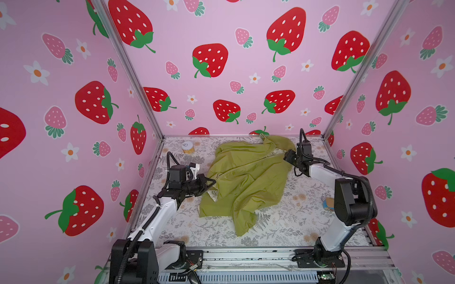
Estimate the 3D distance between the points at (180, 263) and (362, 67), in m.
1.251
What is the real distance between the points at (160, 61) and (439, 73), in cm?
113.1
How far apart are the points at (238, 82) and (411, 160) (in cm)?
84.5
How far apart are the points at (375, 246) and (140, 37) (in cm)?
148.1
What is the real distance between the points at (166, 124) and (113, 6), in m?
0.630
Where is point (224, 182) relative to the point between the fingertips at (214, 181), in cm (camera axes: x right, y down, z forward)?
4.3, 1.1, 4.6
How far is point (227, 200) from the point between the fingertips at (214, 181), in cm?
14.7
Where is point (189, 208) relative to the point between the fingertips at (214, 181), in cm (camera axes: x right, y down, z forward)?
-14.0, 15.6, 8.1
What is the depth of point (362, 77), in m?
0.916
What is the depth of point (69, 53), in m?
0.584
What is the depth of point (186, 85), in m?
0.987
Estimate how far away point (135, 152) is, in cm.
97.2
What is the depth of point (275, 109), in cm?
111.3
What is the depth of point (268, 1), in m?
0.711
